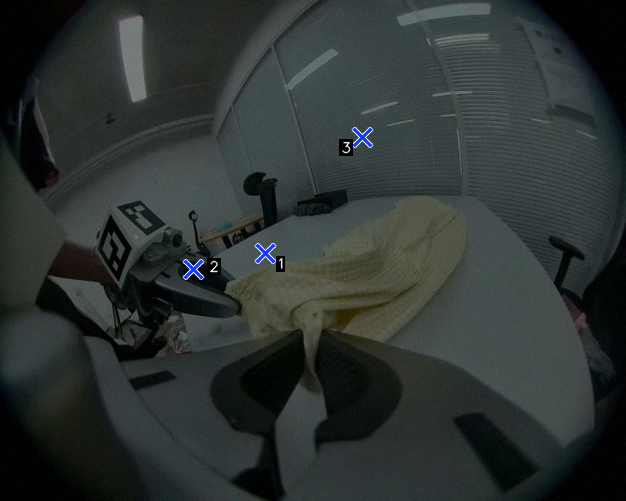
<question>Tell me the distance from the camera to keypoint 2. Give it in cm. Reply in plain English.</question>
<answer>The distance between the camera and keypoint 2 comes out to 17.2 cm.</answer>
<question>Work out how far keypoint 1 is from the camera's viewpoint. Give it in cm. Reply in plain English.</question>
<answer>Relative to the camera, keypoint 1 sits at a depth of 46.2 cm.</answer>
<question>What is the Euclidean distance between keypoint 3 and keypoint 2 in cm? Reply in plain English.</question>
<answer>Keypoint 3 and keypoint 2 are 105.8 cm apart.</answer>
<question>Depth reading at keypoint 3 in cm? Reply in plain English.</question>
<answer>The range from the camera to keypoint 3 is 75.6 cm.</answer>
